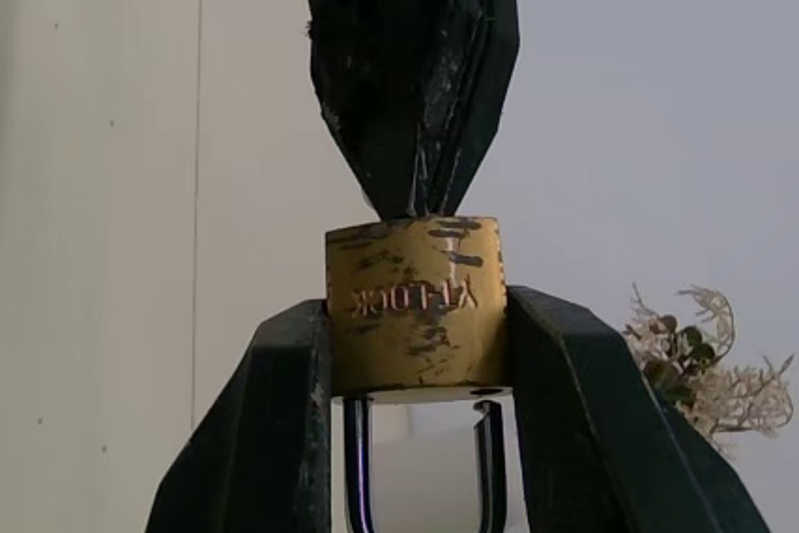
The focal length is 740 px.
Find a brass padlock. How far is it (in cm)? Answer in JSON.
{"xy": [416, 298], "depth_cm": 9.3}
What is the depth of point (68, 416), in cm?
22.0
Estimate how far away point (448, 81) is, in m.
0.105
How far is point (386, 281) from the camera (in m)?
0.095
